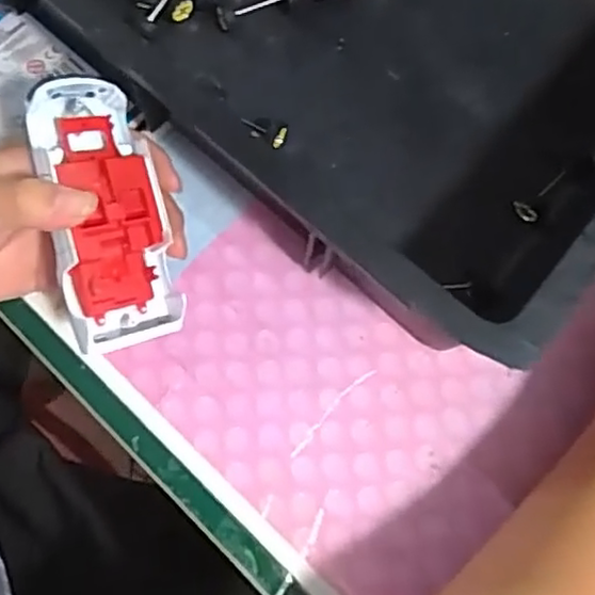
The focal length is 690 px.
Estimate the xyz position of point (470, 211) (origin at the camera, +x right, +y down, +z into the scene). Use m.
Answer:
(0.100, -0.052, 0.403)

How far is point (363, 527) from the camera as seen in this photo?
0.361 meters

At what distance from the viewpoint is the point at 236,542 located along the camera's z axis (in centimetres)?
35.7

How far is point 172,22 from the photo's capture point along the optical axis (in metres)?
0.411

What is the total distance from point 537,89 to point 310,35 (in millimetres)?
146

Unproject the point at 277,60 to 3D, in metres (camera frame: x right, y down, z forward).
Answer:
(-0.012, -0.150, 0.413)

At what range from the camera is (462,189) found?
1.332 feet

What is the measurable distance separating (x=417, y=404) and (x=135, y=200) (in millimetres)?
181

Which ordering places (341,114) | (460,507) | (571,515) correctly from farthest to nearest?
(341,114)
(460,507)
(571,515)

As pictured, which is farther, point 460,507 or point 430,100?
point 430,100

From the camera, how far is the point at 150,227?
33.1 cm

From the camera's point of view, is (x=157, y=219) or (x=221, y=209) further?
(x=221, y=209)

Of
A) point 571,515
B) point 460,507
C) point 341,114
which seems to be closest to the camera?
point 571,515

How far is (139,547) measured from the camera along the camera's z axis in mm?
477

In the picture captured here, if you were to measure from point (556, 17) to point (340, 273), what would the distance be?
0.751 feet

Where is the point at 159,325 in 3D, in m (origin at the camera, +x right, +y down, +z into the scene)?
(-0.067, 0.012, 0.333)

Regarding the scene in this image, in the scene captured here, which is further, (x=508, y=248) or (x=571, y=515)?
(x=508, y=248)

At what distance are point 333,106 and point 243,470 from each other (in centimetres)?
21.1

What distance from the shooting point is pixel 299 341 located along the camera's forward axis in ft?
1.251

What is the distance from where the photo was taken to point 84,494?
0.479m

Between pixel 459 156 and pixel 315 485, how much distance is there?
0.204 meters

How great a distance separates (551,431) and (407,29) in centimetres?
25.1

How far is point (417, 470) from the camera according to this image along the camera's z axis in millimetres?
370
